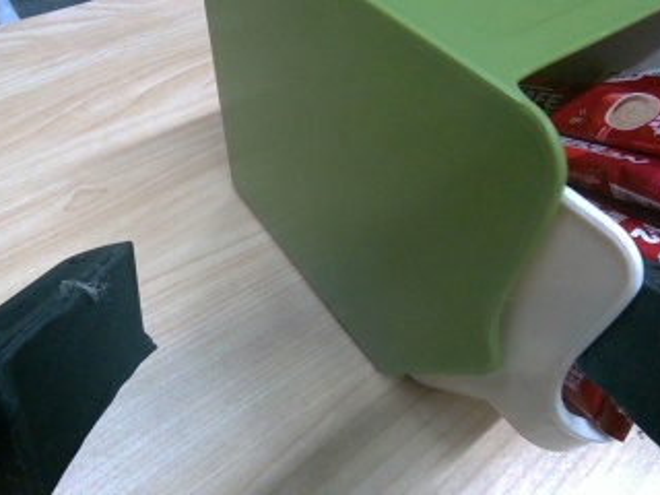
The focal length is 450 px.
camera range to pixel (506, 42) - 82 mm
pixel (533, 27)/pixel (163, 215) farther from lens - pixel (163, 215)
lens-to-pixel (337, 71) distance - 108 mm
